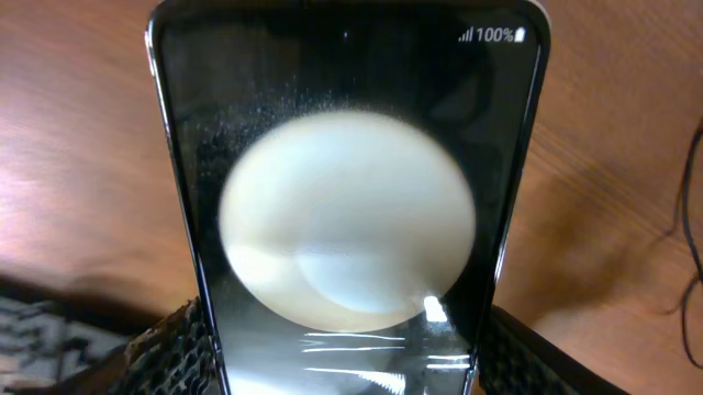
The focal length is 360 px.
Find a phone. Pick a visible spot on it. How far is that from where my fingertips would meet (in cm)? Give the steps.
Where the fingertips would meet: at (348, 324), depth ≈ 9.5 cm
Phone: at (349, 105), depth ≈ 6.7 cm
Forward = object depth - fingertip depth = 6.7 - 9.5 = -2.8 cm
Right of the fingertips ≈ 0.0 cm
Down from the fingertips ≈ -5.1 cm
Distance = √(forward² + right² + down²) = √((-2.8)² + 0.0² + (-5.1)²) = 5.8 cm
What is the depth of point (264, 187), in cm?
7.4
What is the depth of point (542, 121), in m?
0.377
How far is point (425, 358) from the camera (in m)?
0.096
